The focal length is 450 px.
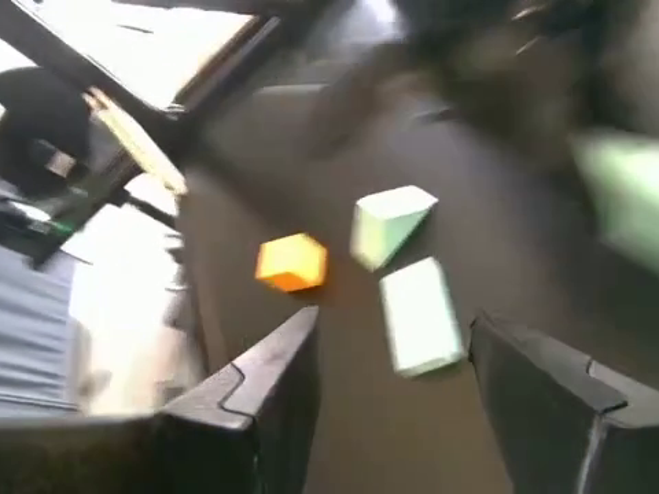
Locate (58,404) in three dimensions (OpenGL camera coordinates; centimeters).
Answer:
(-118.3, -68.8, -201.4)

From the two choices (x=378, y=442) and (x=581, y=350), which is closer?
(x=581, y=350)

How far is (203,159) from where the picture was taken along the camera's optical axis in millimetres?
537

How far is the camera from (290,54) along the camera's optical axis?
52.8cm

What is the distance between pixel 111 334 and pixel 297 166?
7.126ft

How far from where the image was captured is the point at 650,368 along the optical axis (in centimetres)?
19.1

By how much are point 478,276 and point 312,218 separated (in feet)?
0.519

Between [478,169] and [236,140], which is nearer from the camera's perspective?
[478,169]

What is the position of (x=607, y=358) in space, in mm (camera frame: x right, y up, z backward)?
(133, -53, -203)

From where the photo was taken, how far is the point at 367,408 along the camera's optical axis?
10.57 inches

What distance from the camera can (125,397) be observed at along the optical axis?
1.949 meters

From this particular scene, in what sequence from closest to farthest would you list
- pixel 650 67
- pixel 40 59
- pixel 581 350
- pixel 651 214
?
1. pixel 651 214
2. pixel 581 350
3. pixel 650 67
4. pixel 40 59

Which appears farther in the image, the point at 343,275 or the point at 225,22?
the point at 225,22

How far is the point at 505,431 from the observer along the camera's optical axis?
0.278 ft

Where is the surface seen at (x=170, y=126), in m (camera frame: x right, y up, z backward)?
(-0.201, 0.153, -0.582)

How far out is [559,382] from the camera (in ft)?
0.215

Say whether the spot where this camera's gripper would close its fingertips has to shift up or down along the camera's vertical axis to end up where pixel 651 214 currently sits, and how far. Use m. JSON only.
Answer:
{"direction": "up", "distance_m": 0.030}

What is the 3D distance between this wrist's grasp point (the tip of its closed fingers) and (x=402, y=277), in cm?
16.8

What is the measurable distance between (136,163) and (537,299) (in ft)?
1.730

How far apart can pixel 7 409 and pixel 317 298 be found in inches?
81.49

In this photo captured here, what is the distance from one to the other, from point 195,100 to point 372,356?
44.0 centimetres

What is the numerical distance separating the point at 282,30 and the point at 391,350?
0.435 meters

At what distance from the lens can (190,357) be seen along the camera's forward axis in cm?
38.4

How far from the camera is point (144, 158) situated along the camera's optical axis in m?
0.529

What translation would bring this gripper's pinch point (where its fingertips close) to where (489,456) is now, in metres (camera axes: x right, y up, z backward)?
(0.062, -0.086, -0.108)

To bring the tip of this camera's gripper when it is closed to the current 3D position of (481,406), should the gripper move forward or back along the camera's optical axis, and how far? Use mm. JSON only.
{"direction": "forward", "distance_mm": 120}

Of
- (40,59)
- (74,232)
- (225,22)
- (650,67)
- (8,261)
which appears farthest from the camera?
(8,261)
